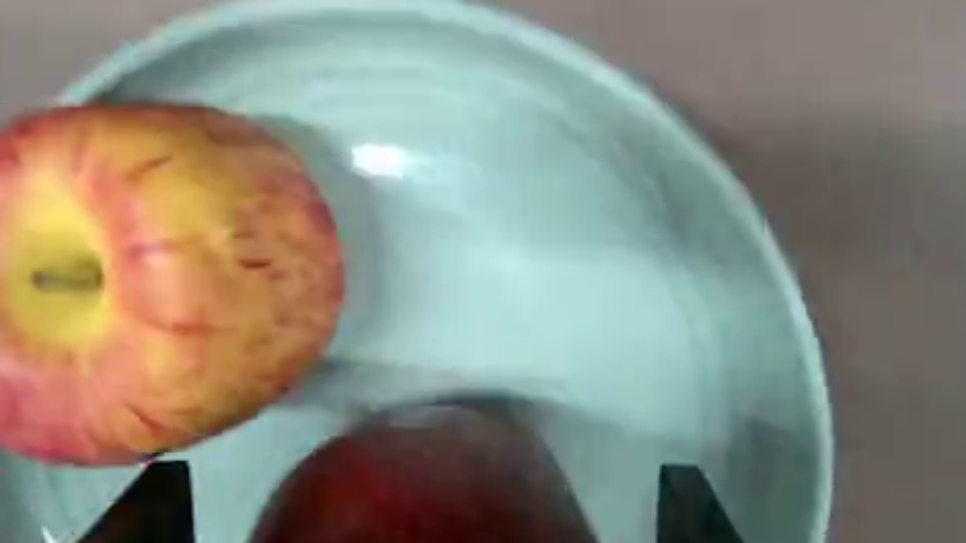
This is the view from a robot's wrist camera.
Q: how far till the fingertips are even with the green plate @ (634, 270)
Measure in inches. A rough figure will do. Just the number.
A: 1
